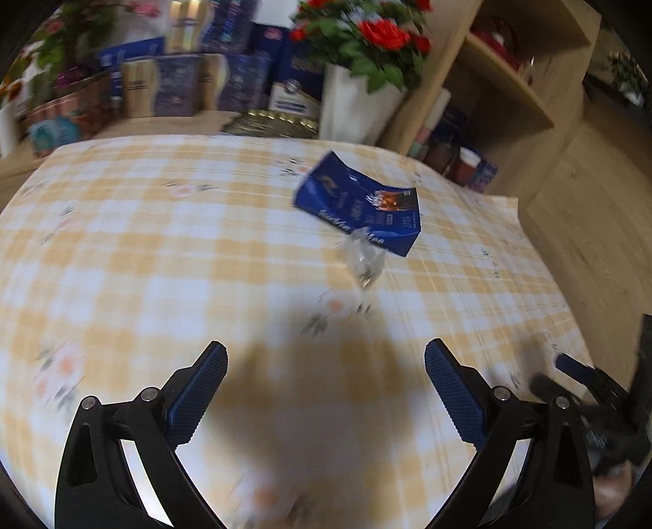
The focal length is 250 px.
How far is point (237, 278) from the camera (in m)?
0.205
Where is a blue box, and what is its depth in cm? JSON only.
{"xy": [362, 207], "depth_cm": 30.2}
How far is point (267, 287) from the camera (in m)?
0.209
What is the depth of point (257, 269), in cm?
21.7
